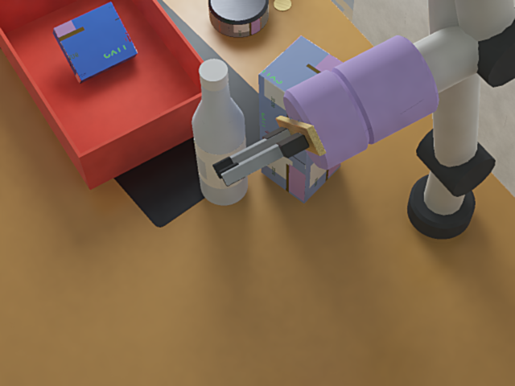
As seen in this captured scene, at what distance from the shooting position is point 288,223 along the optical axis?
113.0 cm

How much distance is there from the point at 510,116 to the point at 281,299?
79.0 cm

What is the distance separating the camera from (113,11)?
48.59 inches

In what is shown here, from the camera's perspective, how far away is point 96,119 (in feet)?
3.978

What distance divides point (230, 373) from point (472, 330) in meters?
0.282

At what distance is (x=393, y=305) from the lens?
3.513ft

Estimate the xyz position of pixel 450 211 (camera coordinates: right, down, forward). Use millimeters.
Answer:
(229, 22, 1087)

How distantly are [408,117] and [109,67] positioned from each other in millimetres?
596

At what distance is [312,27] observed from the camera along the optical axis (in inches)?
50.89

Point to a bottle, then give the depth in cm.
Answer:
(217,133), 101.7 cm

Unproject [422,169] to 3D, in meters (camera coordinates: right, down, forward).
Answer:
(0.210, -0.030, 1.167)

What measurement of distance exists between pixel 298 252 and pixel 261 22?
35.5cm

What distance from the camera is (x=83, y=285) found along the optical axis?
1.092 metres

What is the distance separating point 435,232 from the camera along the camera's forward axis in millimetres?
1098

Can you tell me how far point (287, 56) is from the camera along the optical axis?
1009mm

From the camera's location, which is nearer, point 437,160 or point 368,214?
point 437,160

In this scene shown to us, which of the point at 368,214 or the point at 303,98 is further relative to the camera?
the point at 368,214

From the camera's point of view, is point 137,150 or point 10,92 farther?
point 10,92
